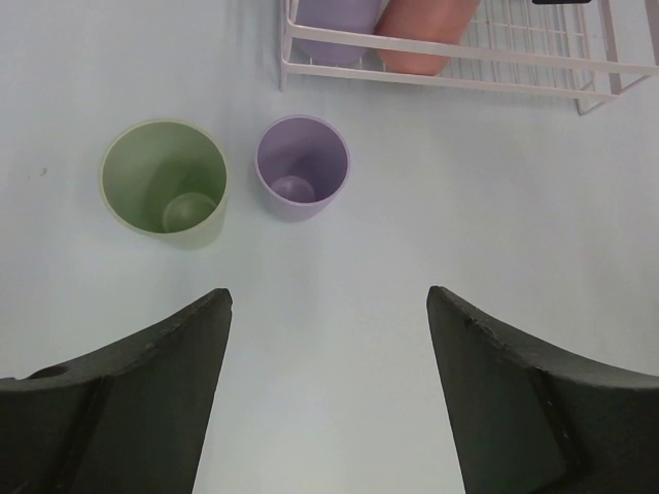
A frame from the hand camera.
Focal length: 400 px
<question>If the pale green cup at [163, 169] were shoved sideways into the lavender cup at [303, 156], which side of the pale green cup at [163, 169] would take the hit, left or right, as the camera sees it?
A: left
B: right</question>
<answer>B: right</answer>
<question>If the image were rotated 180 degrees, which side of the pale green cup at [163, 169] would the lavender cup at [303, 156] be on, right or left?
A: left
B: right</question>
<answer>A: left</answer>
